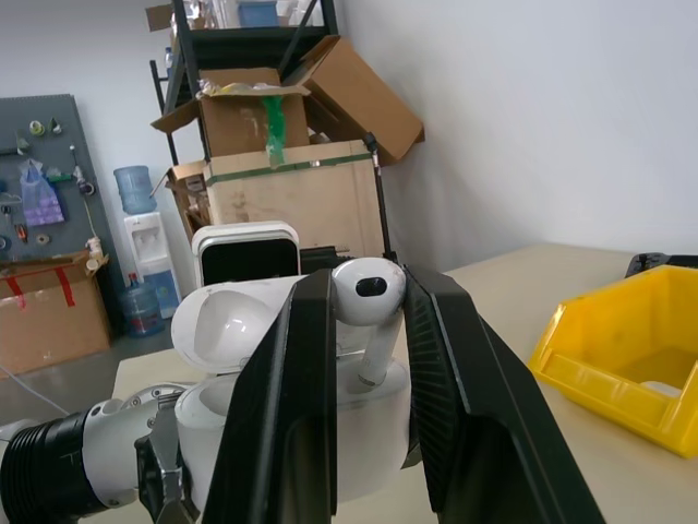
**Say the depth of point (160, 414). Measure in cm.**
16.4 centimeters

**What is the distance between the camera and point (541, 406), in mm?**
62 millimeters

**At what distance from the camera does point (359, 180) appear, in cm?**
107.6 centimeters

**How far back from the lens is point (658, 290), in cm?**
42.5 centimeters

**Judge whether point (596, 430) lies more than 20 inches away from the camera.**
No

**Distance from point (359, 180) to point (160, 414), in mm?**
954 millimeters

